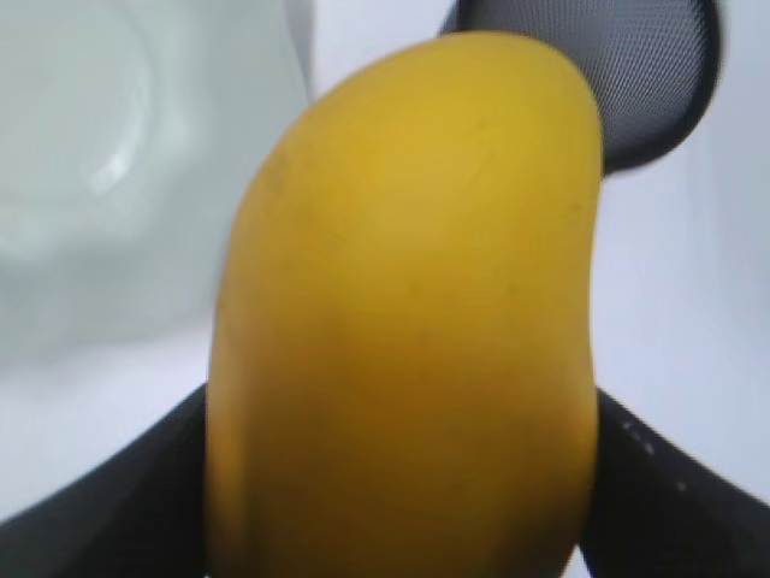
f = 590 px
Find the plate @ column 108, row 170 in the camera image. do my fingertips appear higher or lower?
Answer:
Lower
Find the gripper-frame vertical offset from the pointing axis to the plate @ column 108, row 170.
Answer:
31 millimetres up
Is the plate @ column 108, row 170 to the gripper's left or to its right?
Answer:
Left
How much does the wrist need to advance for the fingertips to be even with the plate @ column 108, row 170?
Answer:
Roughly 116 millimetres
